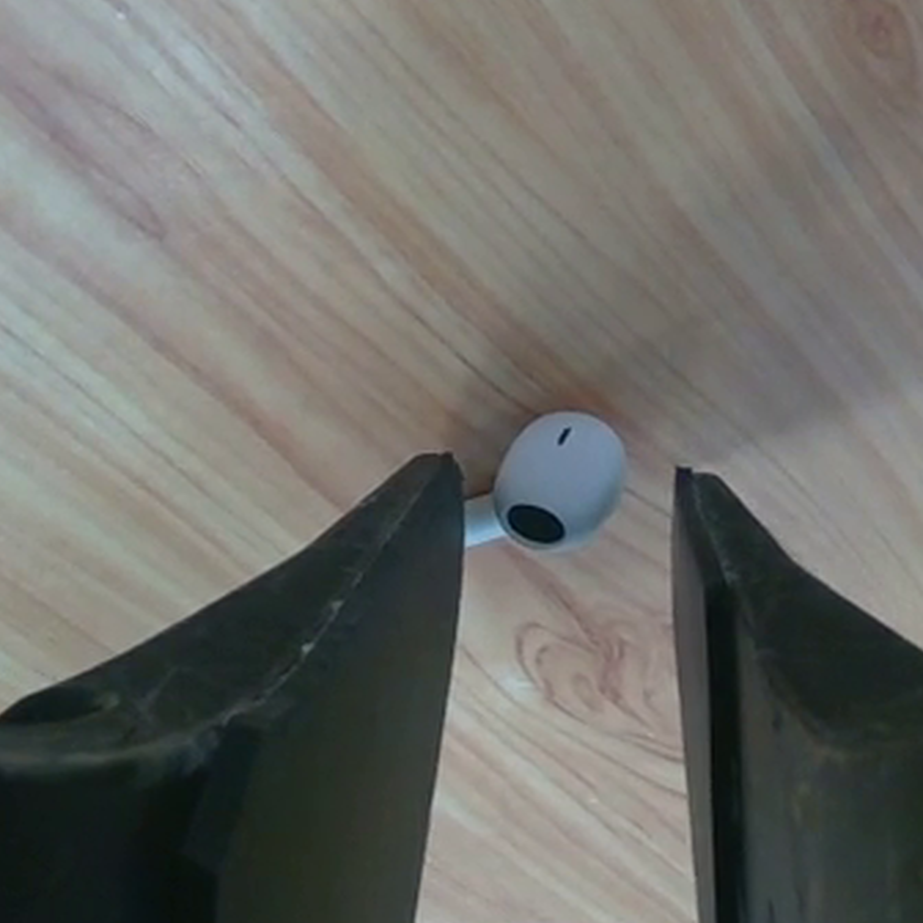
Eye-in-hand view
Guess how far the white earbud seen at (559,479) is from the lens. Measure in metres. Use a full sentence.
The white earbud seen at (559,479) has a depth from the camera of 0.152 m.
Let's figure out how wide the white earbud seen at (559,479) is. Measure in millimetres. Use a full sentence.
Width-wise, the white earbud seen at (559,479) comes in at 16 mm.
